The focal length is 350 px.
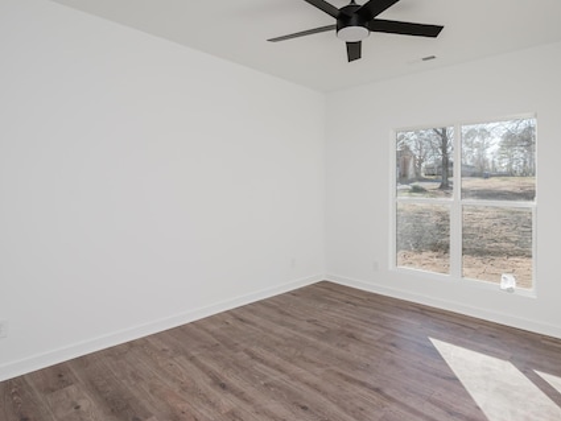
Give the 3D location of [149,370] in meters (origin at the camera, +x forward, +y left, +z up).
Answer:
(2.69, 0.91, -1.12)

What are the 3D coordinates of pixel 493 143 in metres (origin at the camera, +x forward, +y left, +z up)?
(3.34, -2.20, 0.69)

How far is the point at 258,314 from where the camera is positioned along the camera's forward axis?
3.67 m

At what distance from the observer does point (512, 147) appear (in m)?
3.20

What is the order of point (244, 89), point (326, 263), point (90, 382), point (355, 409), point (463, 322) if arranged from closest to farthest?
point (355, 409) < point (90, 382) < point (463, 322) < point (244, 89) < point (326, 263)

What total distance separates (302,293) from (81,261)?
237cm

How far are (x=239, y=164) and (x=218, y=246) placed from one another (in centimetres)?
90

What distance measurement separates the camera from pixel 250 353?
2.89 m

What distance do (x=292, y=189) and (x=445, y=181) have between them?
1837 mm

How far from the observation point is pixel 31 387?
2537mm

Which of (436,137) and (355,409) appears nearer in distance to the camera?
(355,409)

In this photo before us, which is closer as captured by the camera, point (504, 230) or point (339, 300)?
point (504, 230)

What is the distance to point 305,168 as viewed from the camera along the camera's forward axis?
4.61 meters

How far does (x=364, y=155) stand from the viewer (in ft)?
14.3

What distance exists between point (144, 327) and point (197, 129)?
1.86 meters

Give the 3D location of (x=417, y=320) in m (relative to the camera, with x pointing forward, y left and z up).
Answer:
(3.39, -1.36, -1.07)

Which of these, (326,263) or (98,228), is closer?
(98,228)

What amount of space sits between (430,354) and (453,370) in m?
0.25

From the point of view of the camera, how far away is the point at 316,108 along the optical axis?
4699mm

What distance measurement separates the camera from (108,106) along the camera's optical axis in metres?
2.95

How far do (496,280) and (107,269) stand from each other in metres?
3.60

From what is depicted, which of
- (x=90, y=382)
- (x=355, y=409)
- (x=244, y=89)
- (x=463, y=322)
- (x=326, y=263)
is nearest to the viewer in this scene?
(x=355, y=409)

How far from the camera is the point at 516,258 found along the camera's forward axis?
10.6ft
